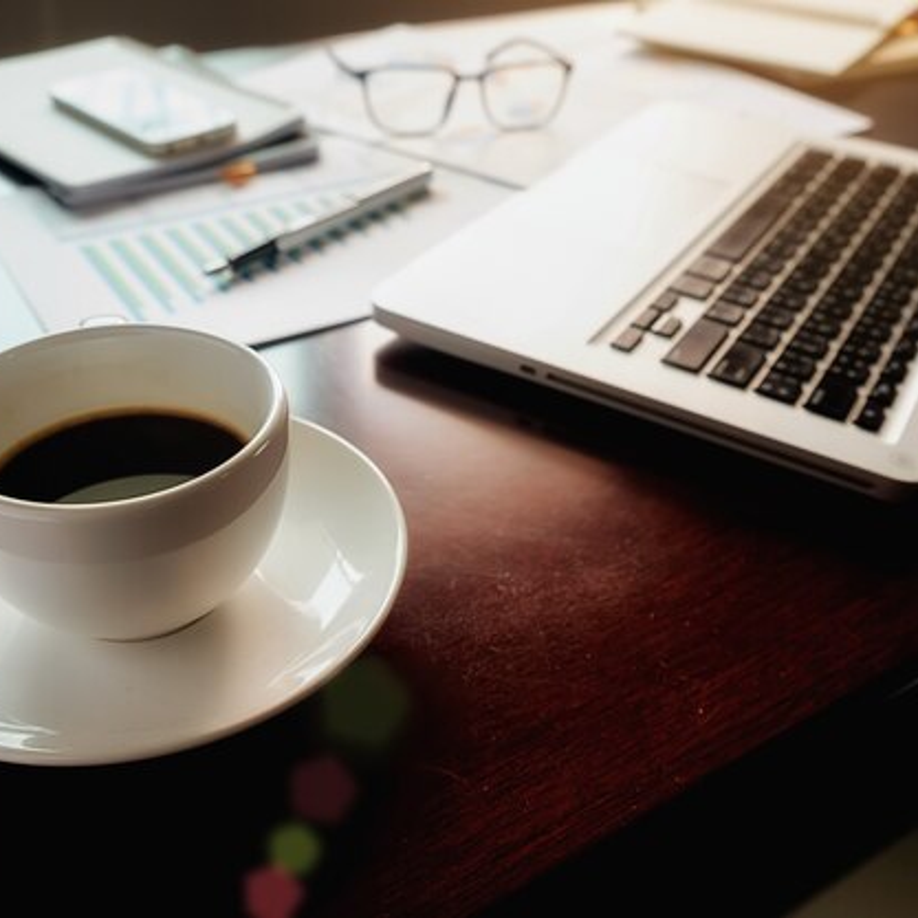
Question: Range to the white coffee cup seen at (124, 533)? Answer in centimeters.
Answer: 36 centimeters from the camera.

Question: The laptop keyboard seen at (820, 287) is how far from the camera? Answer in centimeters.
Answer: It's about 57 centimeters away.

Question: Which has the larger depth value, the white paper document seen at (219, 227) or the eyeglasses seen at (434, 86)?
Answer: It would be the eyeglasses.

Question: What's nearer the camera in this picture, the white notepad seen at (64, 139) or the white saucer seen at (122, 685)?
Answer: The white saucer is closest.

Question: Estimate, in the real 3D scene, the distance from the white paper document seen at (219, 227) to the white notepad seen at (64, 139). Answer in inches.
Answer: I'd say 5 inches.

